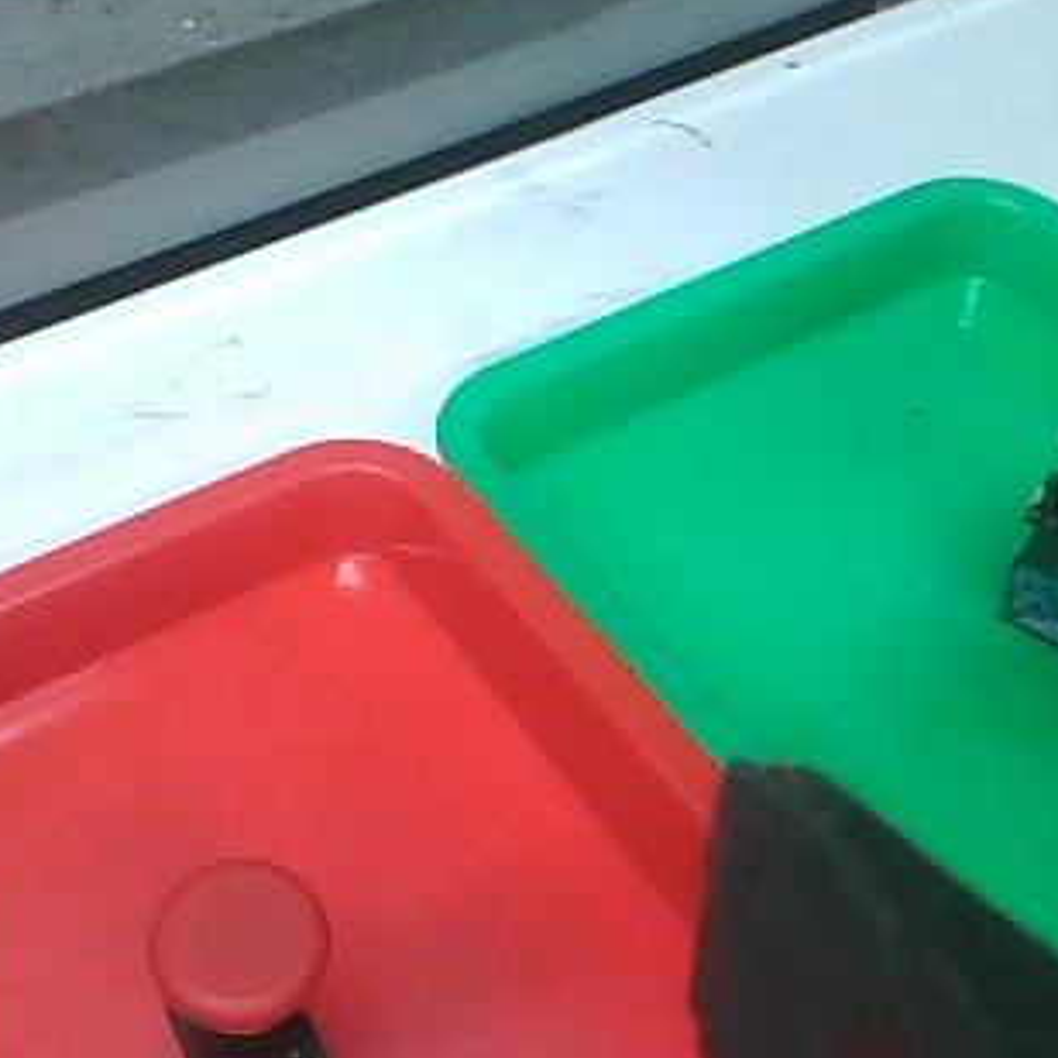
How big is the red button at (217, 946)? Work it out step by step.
Real span ~ 3.6 cm
Opposite edges: (152, 946), (328, 946)
Span in the image = 328 - 152 = 176 px
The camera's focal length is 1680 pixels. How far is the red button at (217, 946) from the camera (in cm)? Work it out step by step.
Depth = focal length * real span / span in the image = 1680 * 3.6 / 176 = 34.4 cm
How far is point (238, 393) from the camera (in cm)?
58.4
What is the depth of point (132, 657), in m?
0.499
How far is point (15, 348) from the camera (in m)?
0.600
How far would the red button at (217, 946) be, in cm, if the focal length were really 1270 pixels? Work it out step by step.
Depth = focal length * real span / span in the image = 1270 * 3.6 / 176 = 26.0 cm
